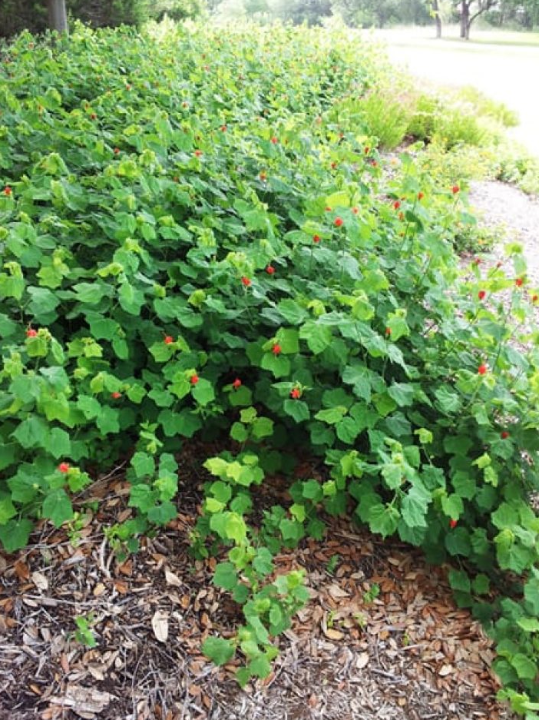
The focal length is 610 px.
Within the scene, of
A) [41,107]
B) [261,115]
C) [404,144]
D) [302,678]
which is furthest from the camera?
[404,144]

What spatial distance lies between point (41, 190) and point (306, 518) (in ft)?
5.71

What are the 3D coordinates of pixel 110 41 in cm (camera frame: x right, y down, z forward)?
(-170, -342, 644)

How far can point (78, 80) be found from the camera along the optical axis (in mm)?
4561

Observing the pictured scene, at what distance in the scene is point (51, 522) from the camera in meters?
2.10

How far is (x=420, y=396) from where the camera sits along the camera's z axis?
7.37 feet

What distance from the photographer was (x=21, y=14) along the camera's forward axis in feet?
30.2

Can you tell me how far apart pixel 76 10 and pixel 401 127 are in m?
6.44

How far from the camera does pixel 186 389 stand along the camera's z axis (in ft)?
6.90

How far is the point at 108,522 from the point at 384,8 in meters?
52.3

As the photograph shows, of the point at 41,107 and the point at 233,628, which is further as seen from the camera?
the point at 41,107

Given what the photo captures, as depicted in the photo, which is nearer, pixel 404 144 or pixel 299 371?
pixel 299 371

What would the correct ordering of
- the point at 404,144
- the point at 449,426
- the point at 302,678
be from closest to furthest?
the point at 302,678 < the point at 449,426 < the point at 404,144

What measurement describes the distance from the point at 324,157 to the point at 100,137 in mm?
1282

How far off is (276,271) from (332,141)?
1548mm

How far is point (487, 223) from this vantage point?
5.51 m

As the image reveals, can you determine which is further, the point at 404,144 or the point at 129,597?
the point at 404,144

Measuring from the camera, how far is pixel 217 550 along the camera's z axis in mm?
2147

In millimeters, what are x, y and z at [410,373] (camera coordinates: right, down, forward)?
(530, 52, 2281)

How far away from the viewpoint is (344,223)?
244 centimetres

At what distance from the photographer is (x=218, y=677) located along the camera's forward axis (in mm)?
1851

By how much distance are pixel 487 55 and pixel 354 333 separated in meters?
26.9

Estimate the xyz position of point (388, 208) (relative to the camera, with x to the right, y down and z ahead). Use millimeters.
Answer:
(570, -723, 2882)
